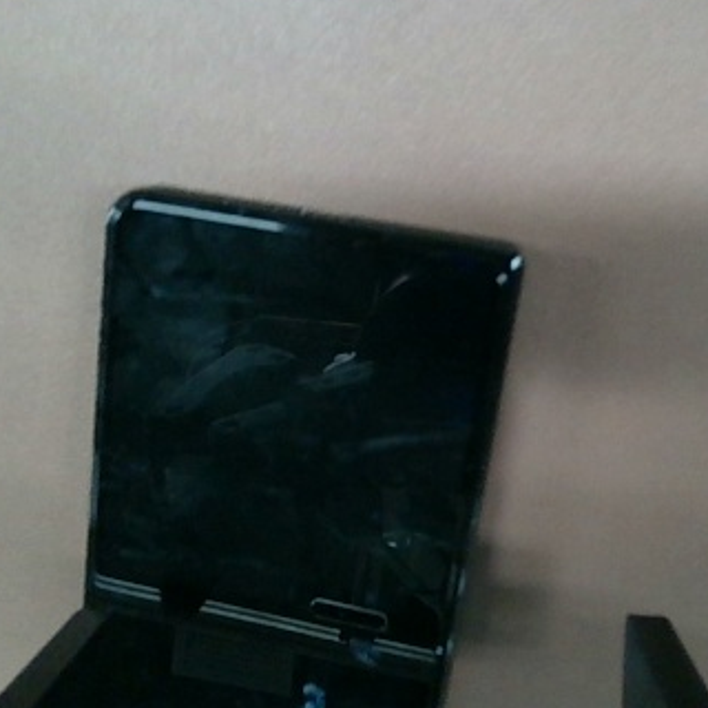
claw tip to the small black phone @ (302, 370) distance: 2.2 in.
